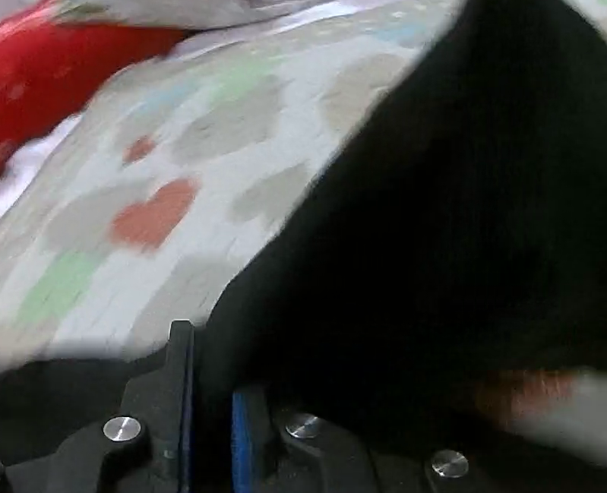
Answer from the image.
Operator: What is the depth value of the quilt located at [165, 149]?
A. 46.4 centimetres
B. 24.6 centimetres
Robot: A.
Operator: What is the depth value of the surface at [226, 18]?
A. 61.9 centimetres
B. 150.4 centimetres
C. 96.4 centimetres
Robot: A.
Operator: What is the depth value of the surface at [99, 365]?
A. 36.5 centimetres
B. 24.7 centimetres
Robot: B.
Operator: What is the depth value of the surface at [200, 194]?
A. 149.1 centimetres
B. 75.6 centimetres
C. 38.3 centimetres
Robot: C.
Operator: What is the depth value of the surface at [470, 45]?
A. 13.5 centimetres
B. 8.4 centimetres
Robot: A.
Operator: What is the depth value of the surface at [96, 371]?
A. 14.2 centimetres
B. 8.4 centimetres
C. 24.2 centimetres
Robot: C.
